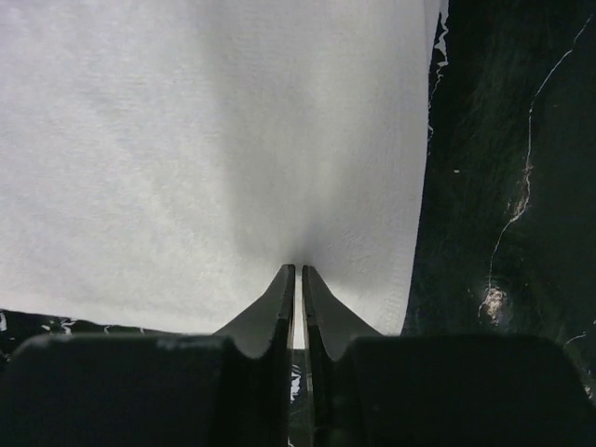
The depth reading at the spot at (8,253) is 17.8 centimeters.
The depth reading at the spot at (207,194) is 14.1 centimeters.
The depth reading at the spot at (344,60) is 10.9 centimeters.
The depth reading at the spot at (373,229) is 14.1 centimeters.
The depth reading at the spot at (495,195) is 12.8 centimeters.
